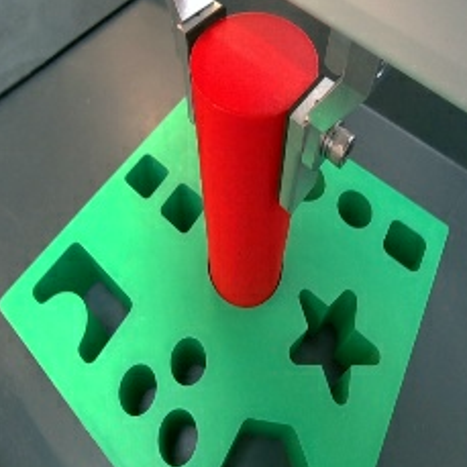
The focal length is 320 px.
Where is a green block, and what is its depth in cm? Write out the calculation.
Location: (361, 260)
Opposite edges: (46, 249), (403, 376)
Apparent size = √((403 − 46)² + (376 − 249)²) = 379 px
Actual size ≈ 24.6 cm
Distance from the camera = focal length × actual size / apparent size = 320 × 24.6 / 379 = 20.8 cm
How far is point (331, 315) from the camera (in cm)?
24.2
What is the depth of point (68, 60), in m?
0.41
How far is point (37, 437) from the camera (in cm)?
22.0
